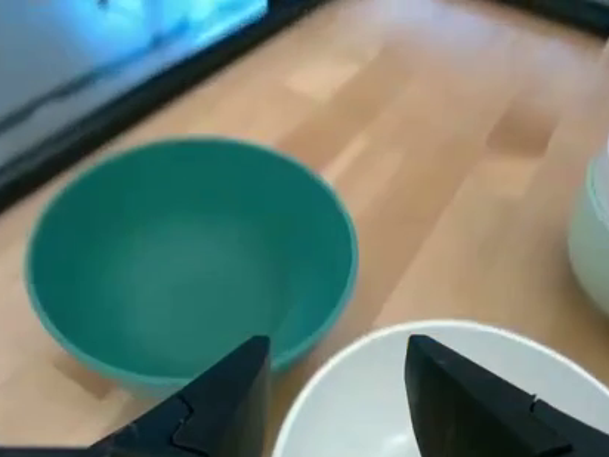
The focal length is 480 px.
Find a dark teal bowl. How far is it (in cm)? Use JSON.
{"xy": [189, 266], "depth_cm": 28.9}
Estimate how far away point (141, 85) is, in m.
0.406
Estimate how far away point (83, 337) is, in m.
0.217
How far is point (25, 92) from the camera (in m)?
0.416
